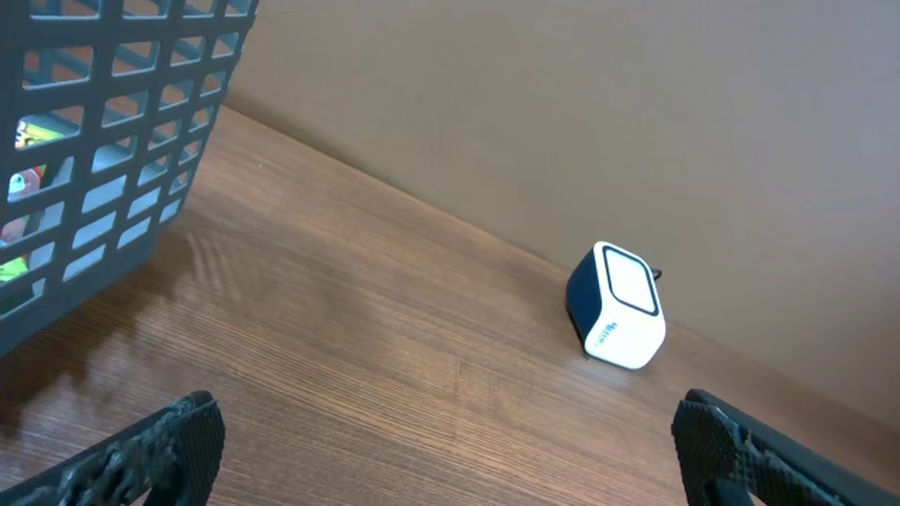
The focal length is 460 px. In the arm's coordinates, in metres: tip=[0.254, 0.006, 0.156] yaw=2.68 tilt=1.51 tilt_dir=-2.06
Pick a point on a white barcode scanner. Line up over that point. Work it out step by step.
White barcode scanner: pixel (613, 307)
Going straight down, the gripper lands: below the image
Error right in the image: about 0.249 m
Error up in the image: about 0.323 m
Image right, in the arm's axes = (cos(yaw), sin(yaw)) = (cos(2.68), sin(2.68)) = (-0.895, 0.445)
Image up, in the arm's axes = (-sin(yaw), cos(yaw)) = (-0.445, -0.895)
Move = error right * image right + error up * image up = 0.249 * (-0.895, 0.445) + 0.323 * (-0.445, -0.895) = (-0.367, -0.178) m
Target = tip + move = (0.254, 0.006) + (-0.367, -0.178) = (-0.113, -0.172) m
Length of the move = sqrt((-0.367)^2 + (-0.178)^2) = 0.408 m
Lined up before moving (within 0.02 m)? 0.408 >= 0.02, so no
